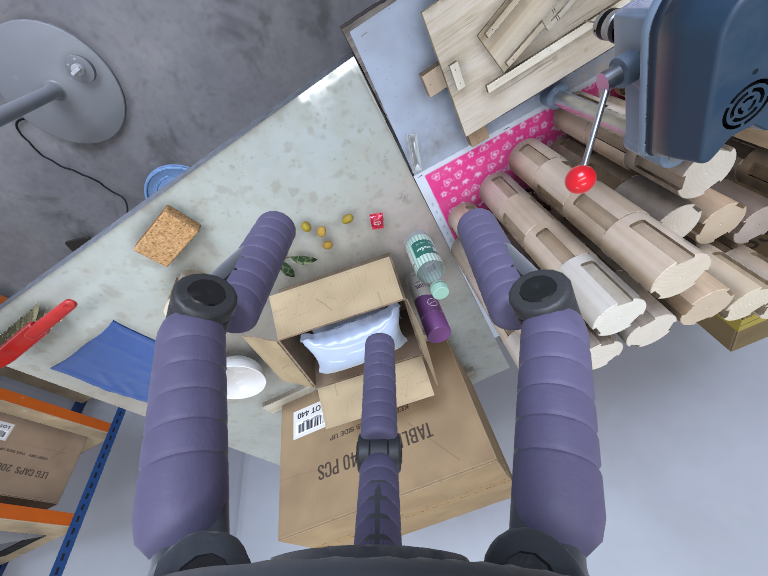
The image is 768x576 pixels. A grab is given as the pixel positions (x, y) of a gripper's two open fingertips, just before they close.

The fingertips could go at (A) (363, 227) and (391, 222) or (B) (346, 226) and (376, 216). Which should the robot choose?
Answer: A

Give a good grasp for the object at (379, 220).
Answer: [[362, 226], [391, 214]]

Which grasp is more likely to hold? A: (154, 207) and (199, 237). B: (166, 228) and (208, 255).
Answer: A

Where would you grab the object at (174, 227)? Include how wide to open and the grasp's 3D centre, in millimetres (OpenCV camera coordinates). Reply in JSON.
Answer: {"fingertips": [[145, 220], [190, 246]], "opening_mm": 84, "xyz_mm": [-404, -102, 641]}

